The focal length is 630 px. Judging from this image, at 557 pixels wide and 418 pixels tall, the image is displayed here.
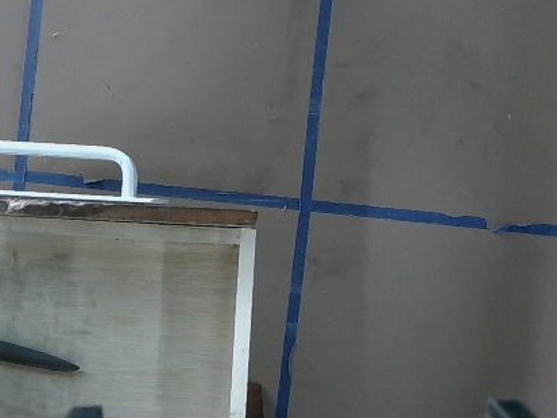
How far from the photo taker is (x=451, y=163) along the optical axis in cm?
52.8

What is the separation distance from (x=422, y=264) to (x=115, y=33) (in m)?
0.32

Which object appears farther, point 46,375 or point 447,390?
point 447,390

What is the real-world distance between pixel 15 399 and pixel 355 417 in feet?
0.91

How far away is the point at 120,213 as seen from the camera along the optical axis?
34.2cm

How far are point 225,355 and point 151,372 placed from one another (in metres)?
0.05

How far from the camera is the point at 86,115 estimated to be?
0.52 metres

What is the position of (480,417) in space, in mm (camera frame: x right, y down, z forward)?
(169, 175, 541)

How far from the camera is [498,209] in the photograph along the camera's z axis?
1.745 feet

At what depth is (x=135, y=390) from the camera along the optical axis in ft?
1.33

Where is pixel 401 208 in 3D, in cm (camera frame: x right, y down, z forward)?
(10.2, -0.1, 52.9)

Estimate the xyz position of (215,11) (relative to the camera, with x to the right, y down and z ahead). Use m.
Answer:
(-0.053, -0.164, 0.514)

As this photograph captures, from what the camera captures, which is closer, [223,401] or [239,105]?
[223,401]

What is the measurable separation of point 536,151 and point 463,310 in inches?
5.72

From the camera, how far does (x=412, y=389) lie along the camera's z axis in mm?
538

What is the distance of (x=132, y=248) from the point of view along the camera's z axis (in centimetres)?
40.8

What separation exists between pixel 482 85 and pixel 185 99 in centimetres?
24.6

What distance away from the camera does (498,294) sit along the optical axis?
53.6cm

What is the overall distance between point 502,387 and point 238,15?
38.2cm

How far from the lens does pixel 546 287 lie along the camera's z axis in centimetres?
53.7

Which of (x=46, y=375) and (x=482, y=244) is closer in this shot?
(x=46, y=375)
